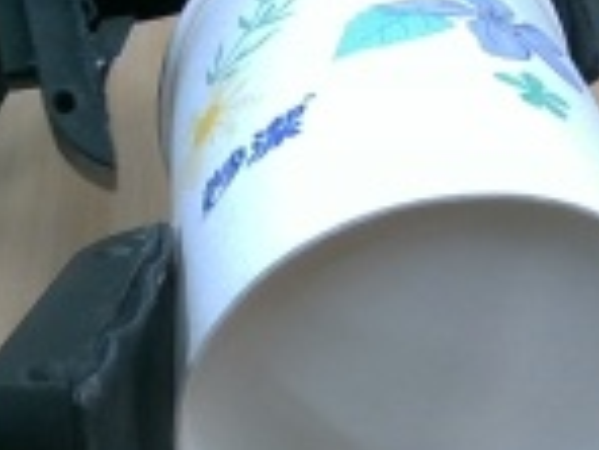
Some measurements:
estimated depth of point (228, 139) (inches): 3.5
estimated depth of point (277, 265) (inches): 2.9
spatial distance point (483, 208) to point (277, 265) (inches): 0.7
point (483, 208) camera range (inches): 2.8
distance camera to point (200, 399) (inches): 3.1
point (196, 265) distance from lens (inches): 3.3
